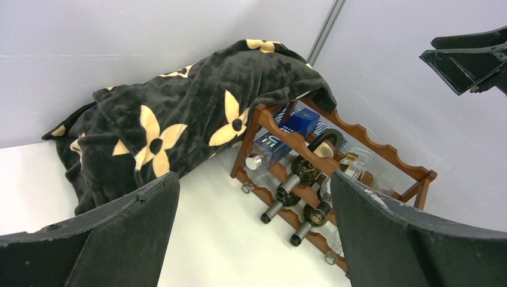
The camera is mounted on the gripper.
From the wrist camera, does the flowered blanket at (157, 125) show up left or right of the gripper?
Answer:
Left!
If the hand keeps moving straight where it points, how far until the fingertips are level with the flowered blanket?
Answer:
29.1 cm ahead.
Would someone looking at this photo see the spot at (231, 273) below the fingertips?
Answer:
Yes.
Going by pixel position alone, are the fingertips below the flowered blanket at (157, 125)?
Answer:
Yes.
